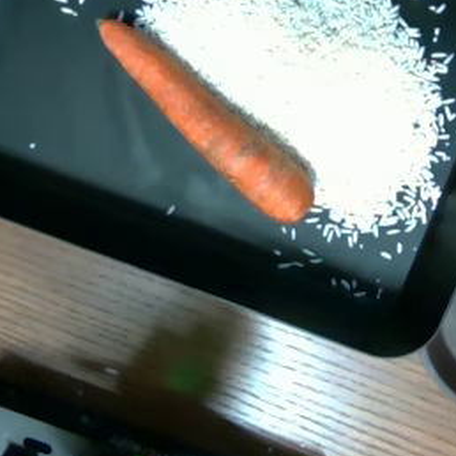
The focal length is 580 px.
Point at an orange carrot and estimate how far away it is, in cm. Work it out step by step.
Pixel: (262, 170)
Opposite edges: (100, 24), (305, 211)
Size in pixels = √((305 − 100)² + (211 − 24)²) = 277 px
True size ≈ 13.4 cm
Distance = focal length × true size / size in pixels = 580 × 13.4 / 277 = 28.1 cm
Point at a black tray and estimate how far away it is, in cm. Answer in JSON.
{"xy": [11, 144], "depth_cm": 30.3}
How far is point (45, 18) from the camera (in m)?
0.291
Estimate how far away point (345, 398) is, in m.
0.305
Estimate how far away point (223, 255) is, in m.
0.299
